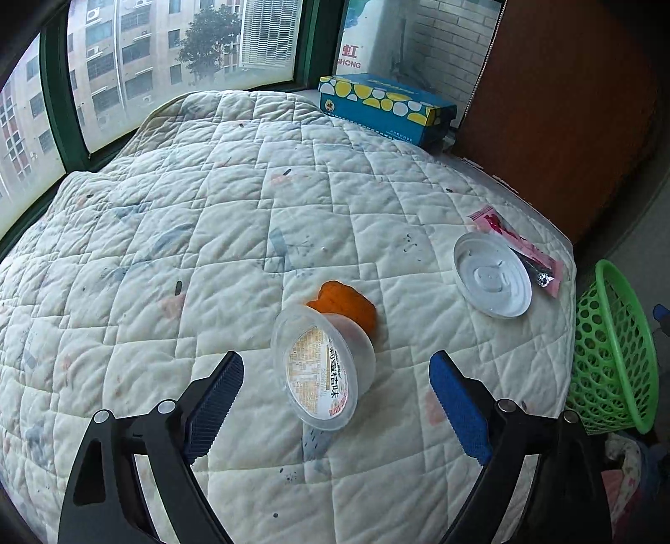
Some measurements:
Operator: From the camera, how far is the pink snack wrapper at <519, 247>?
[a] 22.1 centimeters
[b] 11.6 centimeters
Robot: a
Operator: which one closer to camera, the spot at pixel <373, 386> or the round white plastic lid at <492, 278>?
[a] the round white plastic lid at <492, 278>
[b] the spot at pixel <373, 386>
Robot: b
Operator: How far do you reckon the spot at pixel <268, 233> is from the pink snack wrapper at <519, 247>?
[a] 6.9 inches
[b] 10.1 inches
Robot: b
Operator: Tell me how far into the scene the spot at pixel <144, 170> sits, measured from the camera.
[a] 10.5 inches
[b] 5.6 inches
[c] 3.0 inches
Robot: a
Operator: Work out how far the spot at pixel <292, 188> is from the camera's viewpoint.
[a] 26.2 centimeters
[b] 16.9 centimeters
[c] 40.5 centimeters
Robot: a
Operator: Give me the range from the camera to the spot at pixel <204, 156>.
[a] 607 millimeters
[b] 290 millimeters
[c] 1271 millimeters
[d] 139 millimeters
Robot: b
